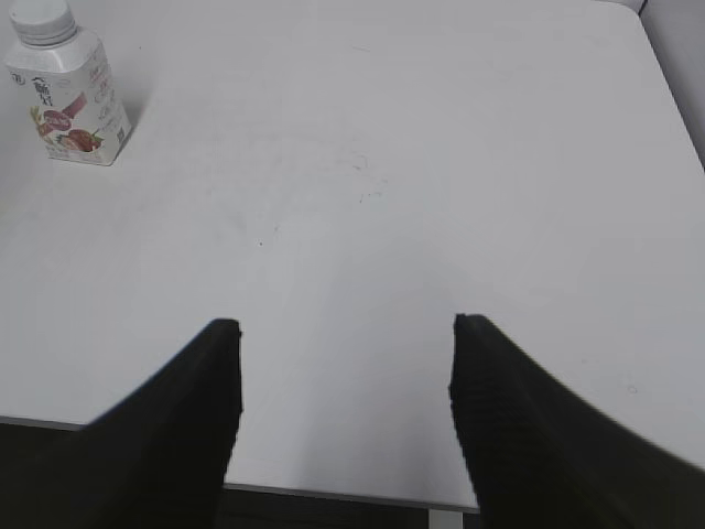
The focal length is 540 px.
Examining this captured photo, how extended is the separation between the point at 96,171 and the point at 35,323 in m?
0.146

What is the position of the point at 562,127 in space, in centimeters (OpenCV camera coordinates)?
(20.4, -11.5, 53.4)

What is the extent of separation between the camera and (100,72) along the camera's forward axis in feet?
1.347

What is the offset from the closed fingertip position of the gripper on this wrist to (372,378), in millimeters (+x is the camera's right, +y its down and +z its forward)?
(13, 66, 246)

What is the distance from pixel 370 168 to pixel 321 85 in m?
0.124

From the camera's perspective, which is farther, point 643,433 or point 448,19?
point 448,19

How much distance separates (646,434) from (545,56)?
0.417 meters

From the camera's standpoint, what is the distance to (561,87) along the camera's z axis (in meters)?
0.574

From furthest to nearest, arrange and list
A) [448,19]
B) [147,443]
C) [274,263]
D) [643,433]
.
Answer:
[448,19]
[274,263]
[643,433]
[147,443]

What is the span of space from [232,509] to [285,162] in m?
0.279

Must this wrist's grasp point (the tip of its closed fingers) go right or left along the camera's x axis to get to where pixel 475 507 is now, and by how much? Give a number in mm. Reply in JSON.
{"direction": "right", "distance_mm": 72}

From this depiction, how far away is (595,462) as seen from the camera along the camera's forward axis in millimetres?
67

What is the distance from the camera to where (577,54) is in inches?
24.10

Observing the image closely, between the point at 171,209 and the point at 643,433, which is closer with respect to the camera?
the point at 643,433

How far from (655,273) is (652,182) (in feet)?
0.347

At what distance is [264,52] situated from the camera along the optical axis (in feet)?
1.897

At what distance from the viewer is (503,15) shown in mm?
650

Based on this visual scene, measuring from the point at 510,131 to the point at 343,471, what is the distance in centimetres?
35.3

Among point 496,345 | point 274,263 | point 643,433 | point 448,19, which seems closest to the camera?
point 496,345

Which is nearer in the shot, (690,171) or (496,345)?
(496,345)

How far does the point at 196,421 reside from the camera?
0.090 meters

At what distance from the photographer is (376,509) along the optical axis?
34.9 cm

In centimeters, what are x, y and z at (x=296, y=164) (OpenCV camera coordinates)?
(-5.2, -7.1, 48.2)

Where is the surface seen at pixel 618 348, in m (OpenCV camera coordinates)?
(0.189, 0.075, 0.391)

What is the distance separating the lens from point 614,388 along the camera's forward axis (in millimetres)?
373

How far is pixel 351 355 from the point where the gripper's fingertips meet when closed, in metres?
0.260

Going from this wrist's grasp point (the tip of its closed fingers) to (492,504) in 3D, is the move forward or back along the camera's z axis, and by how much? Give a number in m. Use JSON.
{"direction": "back", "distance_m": 0.025}
